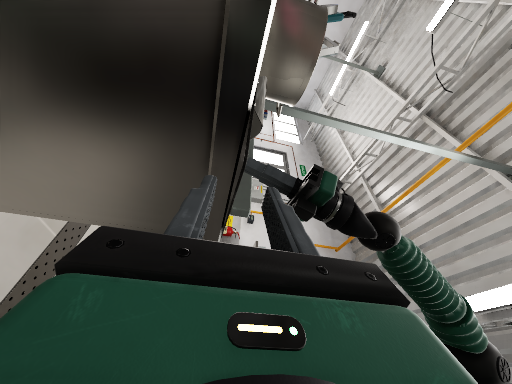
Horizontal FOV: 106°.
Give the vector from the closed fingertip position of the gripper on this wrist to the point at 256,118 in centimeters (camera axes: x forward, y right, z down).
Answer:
(7.2, 1.6, -9.8)

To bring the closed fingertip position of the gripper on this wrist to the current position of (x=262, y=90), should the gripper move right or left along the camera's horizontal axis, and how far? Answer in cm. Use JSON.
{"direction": "right", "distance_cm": 2.3}

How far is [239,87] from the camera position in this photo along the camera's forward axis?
0.202 metres

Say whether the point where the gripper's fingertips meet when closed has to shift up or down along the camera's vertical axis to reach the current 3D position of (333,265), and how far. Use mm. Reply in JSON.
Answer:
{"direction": "down", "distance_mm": 28}

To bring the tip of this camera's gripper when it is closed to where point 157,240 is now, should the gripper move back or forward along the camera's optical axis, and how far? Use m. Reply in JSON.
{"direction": "back", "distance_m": 0.118}

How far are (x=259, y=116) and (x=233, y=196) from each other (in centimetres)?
10.2

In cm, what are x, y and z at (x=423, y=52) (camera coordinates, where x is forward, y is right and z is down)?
(298.9, 257.1, -214.1)

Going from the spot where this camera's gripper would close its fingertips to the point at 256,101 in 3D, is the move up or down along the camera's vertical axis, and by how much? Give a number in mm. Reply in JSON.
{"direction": "up", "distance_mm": 110}

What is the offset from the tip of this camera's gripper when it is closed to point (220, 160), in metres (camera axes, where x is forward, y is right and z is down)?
(0.085, -0.034, -0.045)

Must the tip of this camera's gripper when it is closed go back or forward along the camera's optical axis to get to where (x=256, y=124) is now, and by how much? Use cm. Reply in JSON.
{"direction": "forward", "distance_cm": 6.6}

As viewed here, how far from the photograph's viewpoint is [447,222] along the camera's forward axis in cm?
217.2

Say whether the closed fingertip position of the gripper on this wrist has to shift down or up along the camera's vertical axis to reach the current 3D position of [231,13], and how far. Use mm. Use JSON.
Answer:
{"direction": "up", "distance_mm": 149}

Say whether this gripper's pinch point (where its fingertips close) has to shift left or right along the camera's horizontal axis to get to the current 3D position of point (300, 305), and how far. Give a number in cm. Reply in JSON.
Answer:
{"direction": "right", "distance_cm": 2.8}

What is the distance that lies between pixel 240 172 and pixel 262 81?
0.141 metres

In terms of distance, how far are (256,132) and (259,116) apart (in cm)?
2.1

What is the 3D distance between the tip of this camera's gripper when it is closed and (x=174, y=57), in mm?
155

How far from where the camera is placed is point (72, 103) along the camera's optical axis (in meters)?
0.235

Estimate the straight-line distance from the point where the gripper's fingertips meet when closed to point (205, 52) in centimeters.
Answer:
14.6

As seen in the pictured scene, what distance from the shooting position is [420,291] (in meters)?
0.348

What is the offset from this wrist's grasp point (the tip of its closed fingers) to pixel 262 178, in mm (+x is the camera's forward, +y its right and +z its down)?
(174, 27, -26)
